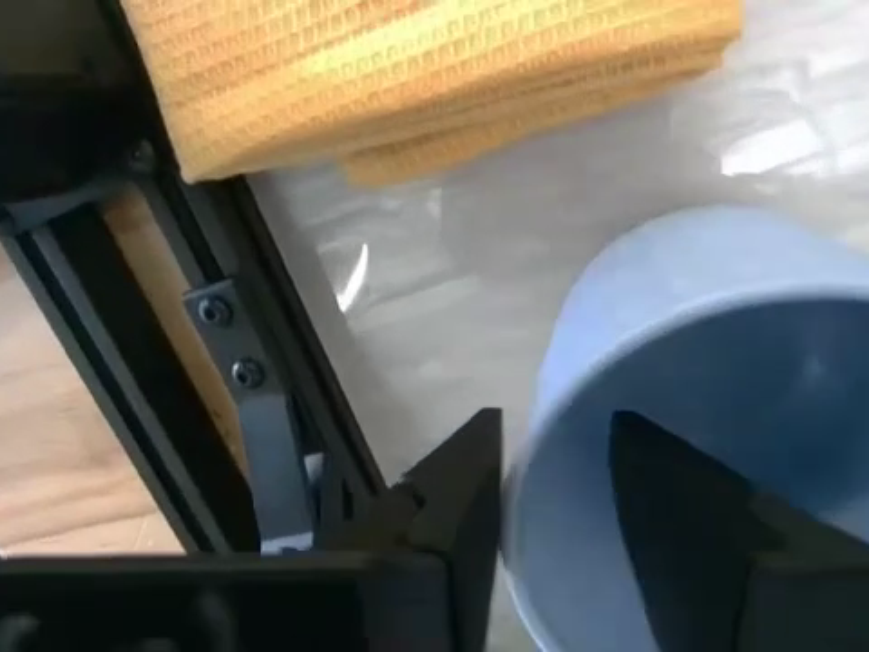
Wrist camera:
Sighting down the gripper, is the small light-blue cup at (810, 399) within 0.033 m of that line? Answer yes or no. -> no
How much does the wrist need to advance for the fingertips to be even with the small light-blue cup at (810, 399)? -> Around 1.6 in to go.
